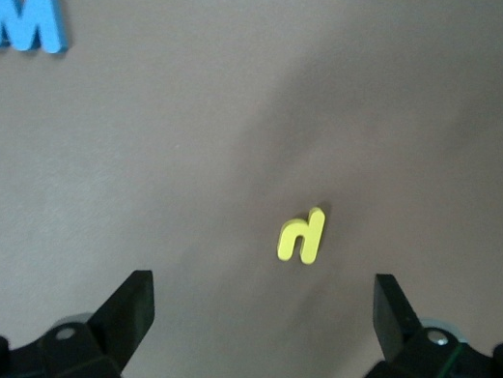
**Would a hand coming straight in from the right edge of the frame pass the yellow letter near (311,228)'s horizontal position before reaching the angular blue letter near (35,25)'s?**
yes

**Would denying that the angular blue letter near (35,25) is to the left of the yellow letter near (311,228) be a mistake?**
yes

